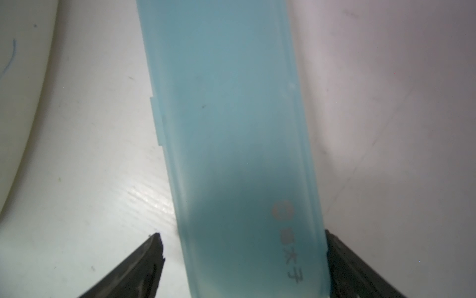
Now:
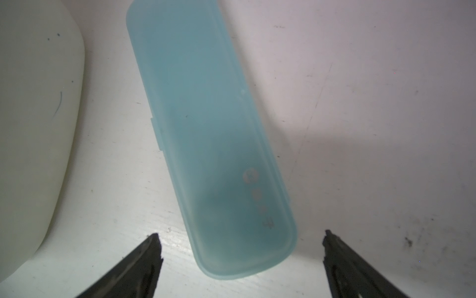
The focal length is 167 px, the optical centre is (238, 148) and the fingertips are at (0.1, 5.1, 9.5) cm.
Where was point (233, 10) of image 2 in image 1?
out of view
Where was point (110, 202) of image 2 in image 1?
[82, 199]
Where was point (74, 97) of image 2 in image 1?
[39, 50]
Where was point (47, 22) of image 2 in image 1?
out of view
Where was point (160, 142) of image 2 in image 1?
[160, 133]
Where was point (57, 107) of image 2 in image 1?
[6, 62]
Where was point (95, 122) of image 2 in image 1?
[70, 91]
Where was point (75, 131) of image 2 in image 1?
[42, 97]
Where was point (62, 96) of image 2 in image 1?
[17, 47]
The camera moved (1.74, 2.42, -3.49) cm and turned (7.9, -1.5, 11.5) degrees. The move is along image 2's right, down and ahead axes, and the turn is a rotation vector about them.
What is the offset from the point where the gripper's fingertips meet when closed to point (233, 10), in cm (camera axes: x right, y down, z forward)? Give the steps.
Same point in image 1: out of view, so can't triangulate
Depth ≈ 13.8 cm
Right of the camera ≈ -0.4 cm
Down from the camera ≈ -10.6 cm
From the fingertips = (right, down, depth) − fingertips = (-0.4, -10.6, 13.8) − (0.1, 5.1, 9.5) = (-0.5, -15.7, 4.3) cm
Between the fingers? no
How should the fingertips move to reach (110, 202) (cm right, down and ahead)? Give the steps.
Same point in image 1: (82, 199)
Lens distortion: small
Without the rotation = (82, 199) rotated by (-7.9, 1.5, -11.5) degrees = (96, 256)
Parallax in y = 256 − 202 = 54 px
Pixels from centre = 256 − 148 = 108 px
Depth = (focal length × move down − pixels from centre × move ahead) / parallax = (167 × 2.42 − 108 × (-3.49)) / 54 = (404.14 − (-376.92)) / 54 = 781.06 / 54 = 14.5 cm
Right of the camera ≈ -11.2 cm
Down from the camera ≈ 4.4 cm
From the fingertips = (right, down, depth) − fingertips = (-11.2, 4.4, 14.5) − (0.1, 5.1, 9.5) = (-11.3, -0.7, 5.0) cm
Between the fingers? no
